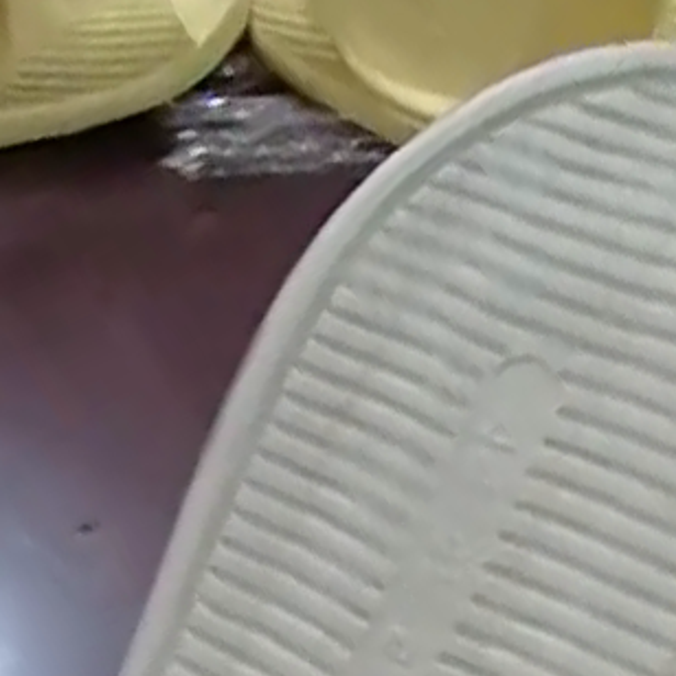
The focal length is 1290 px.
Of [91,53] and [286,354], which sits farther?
[91,53]

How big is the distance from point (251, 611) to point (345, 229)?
0.079 meters

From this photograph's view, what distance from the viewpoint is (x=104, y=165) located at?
2.016 feet

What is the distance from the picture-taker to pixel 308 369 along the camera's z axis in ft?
0.845

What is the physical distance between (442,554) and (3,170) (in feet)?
1.420

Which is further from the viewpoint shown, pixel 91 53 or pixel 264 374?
pixel 91 53

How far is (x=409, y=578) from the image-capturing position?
24.2 cm

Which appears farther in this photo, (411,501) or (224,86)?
(224,86)

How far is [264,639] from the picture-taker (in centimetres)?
24.9

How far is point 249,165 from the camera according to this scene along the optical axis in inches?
23.28

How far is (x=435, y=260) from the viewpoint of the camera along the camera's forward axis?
25.3cm

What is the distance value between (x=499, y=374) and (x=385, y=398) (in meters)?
0.023

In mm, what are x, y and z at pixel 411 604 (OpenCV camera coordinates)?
(14, 50, 241)

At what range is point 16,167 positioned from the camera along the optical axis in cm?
61.5

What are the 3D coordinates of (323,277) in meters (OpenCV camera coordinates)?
(-0.003, -0.012, 0.260)

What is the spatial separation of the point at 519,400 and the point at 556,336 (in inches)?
0.54

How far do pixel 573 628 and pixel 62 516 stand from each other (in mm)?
500

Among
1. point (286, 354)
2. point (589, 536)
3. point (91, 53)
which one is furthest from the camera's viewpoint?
point (91, 53)

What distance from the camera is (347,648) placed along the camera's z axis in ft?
0.803

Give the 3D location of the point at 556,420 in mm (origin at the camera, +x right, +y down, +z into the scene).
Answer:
(40, 15, 236)

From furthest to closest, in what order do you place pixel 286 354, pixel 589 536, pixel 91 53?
pixel 91 53, pixel 286 354, pixel 589 536

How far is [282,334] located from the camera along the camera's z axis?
0.847 feet

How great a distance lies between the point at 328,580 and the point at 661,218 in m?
0.092
